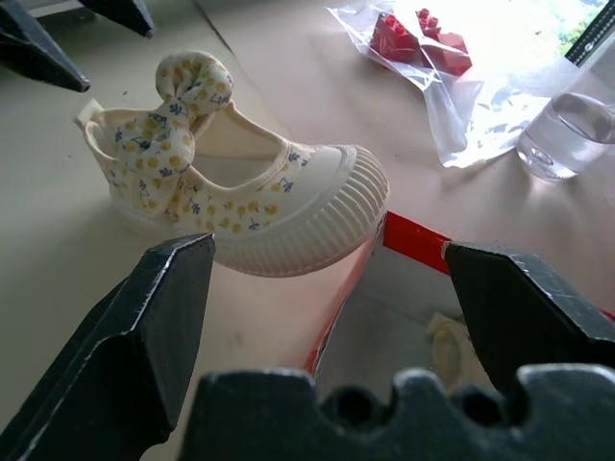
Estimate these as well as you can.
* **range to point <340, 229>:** 16.3 centimetres
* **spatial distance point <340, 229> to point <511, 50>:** 39.7 centimetres
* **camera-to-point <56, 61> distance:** 13.7 centimetres
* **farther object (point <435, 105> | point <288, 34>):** point <288, 34>
